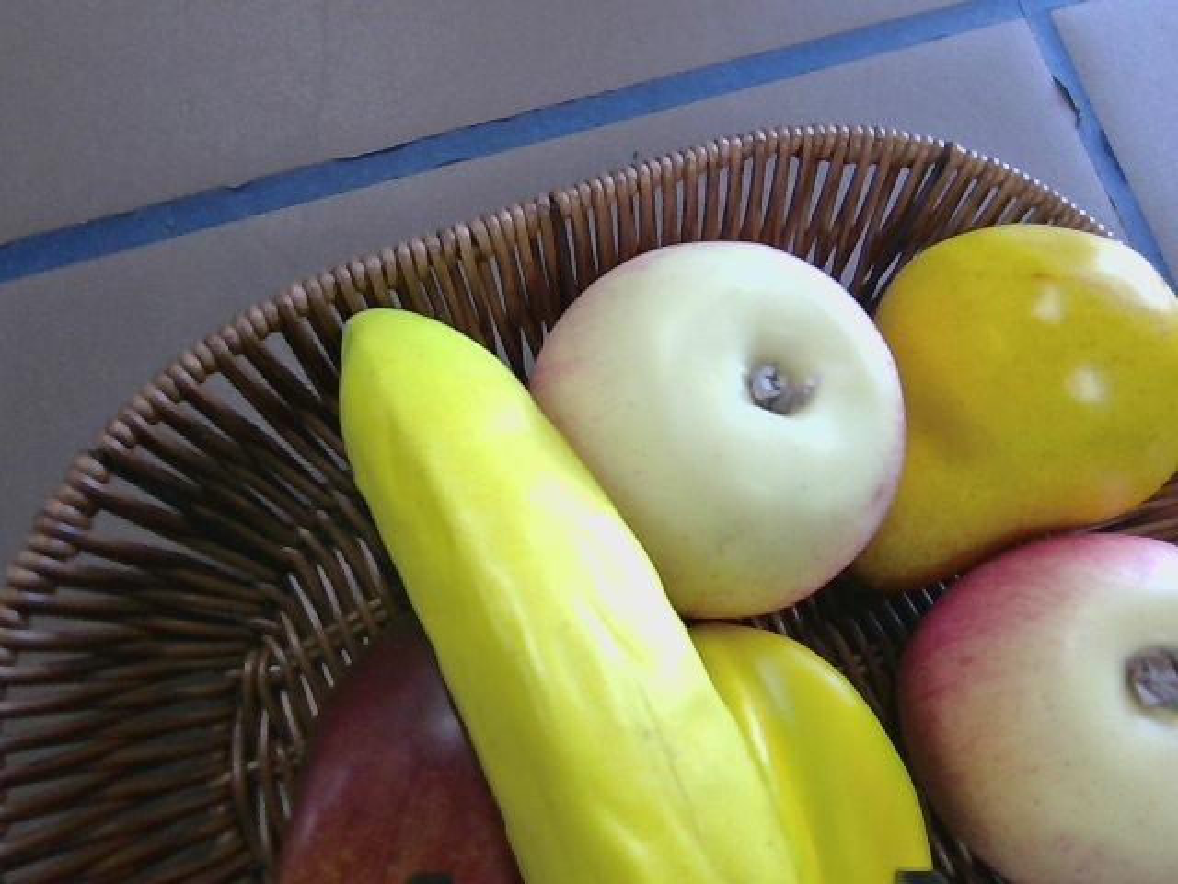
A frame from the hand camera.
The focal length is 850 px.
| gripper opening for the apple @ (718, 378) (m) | 0.063 |
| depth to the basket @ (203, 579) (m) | 0.190 |
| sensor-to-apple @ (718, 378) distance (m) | 0.159 |
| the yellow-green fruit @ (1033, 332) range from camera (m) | 0.178 |
